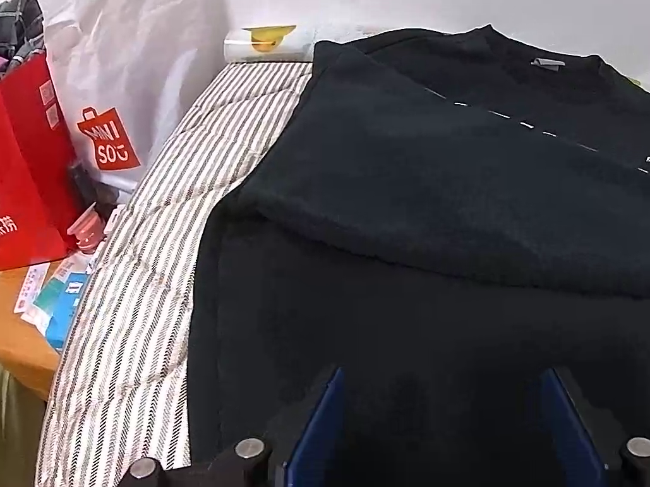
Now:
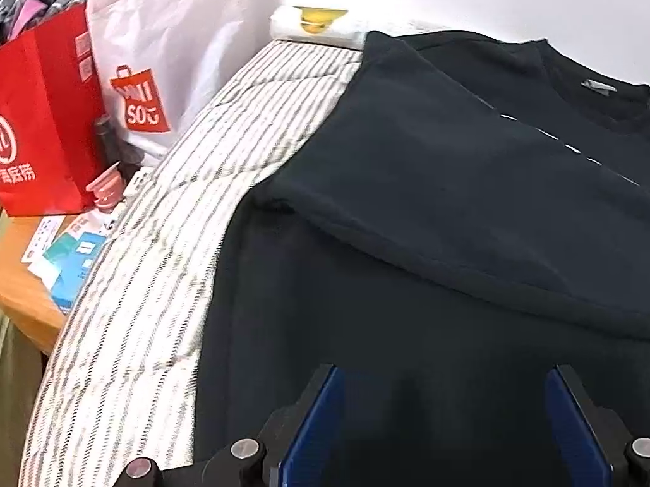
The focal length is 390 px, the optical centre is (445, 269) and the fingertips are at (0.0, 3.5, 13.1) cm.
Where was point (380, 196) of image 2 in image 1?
[343, 191]
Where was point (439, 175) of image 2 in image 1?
[399, 165]
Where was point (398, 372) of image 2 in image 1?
[393, 361]
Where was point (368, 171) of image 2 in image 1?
[329, 171]
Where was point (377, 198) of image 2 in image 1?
[341, 194]
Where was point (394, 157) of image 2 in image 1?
[353, 154]
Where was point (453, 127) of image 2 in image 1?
[407, 120]
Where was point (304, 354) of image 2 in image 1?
[295, 353]
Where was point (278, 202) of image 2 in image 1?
[250, 210]
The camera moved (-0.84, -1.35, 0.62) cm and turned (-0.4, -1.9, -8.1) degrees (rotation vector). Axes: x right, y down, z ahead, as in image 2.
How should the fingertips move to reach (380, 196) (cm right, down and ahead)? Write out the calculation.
Match in image 1: (343, 191)
Lens distortion: small
With the camera's turn undone = (343, 191) rotated by (0.4, 1.9, 8.1) degrees = (369, 176)
Disparity in y = 176 - 196 = -20 px
Pixels from centre = 176 - 269 = -93 px
Depth = (focal length · move down - pixels from centre · move ahead) / disparity = (390 · (-1.35) - (-93) · 0.62) / (-20) = (-526.5 - (-57.66)) / (-20) = -468.84 / (-20) = 23.4 cm
Right of the camera ≈ -4.0 cm
Down from the camera ≈ -4.5 cm
Offset = (right, down, depth) - fingertips = (-4.0, -4.5, 23.4) - (0.0, 3.5, 13.1) = (-4.0, -8.0, 10.3) cm
Between the fingers? no
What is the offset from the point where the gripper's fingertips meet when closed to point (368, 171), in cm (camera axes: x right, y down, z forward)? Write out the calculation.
Match in image 1: (329, 171)
Lens distortion: too large to triangulate
Depth ≈ 23.3 cm
Right of the camera ≈ -4.8 cm
Down from the camera ≈ -6.1 cm
Offset = (right, down, depth) - fingertips = (-4.8, -6.1, 23.3) - (0.0, 3.5, 13.1) = (-4.8, -9.6, 10.2) cm
Between the fingers? no
